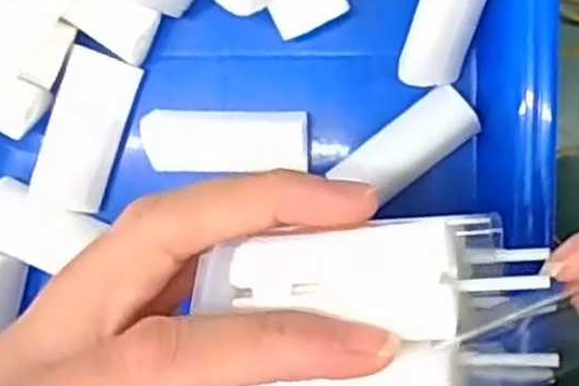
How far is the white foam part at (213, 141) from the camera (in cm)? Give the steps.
Edges: (140, 141), (309, 143)
Real size ≈ 4.9 cm
Size in the image = √((309 - 140)² + (143 - 141)²) = 169 px
Focal length ≈ 790 px
Distance = focal length · real size / size in the image = 790 · 4.9 / 169 = 22.9 cm
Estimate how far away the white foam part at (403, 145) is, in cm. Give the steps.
Edges: (329, 179), (450, 85)
Real size ≈ 4.5 cm
Size in the image = √((450 - 329)² + (179 - 85)²) = 153 px
Distance = focal length · real size / size in the image = 790 · 4.5 / 153 = 23.2 cm
